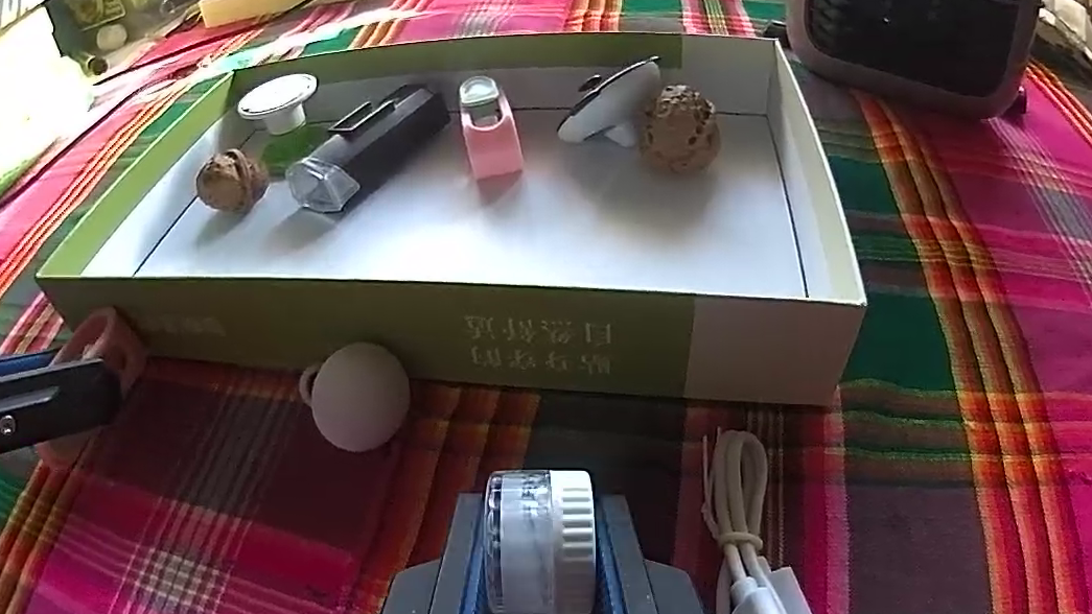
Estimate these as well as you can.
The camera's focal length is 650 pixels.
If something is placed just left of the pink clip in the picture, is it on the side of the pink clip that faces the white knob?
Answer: No
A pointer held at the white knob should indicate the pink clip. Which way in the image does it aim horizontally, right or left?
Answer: Left
